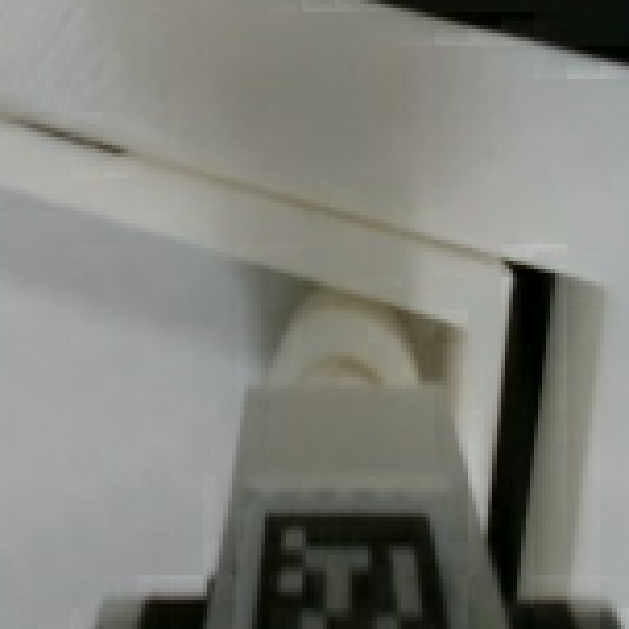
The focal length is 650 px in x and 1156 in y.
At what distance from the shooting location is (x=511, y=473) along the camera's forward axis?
138 mm

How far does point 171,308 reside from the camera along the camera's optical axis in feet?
0.467

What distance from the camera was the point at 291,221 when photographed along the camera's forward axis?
0.112 metres

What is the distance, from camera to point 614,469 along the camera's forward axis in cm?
11.4

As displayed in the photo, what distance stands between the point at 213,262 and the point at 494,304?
6.0 centimetres

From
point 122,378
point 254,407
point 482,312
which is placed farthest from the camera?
point 122,378

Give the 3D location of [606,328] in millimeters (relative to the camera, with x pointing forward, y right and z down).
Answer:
(111, 49, 1)

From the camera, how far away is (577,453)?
0.117 meters

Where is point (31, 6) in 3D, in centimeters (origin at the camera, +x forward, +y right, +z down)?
(11.3, -4.9, -3.0)

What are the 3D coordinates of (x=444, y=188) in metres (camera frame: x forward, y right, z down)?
(0.110, 0.022, -0.012)

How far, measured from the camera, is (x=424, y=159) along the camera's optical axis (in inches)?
4.31

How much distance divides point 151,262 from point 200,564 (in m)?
0.040

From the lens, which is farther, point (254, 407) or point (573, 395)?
point (573, 395)

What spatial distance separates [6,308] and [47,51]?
4.6cm

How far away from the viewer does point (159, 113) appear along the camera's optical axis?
112 mm

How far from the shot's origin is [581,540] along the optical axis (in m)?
0.116

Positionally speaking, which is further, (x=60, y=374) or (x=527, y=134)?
(x=60, y=374)

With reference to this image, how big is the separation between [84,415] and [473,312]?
3.42 inches

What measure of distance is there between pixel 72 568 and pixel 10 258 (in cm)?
4.2

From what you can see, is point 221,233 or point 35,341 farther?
point 35,341

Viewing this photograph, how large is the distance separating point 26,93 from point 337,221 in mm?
56

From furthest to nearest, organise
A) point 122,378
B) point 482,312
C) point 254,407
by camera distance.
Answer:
1. point 122,378
2. point 482,312
3. point 254,407

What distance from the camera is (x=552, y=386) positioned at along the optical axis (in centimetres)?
12.8
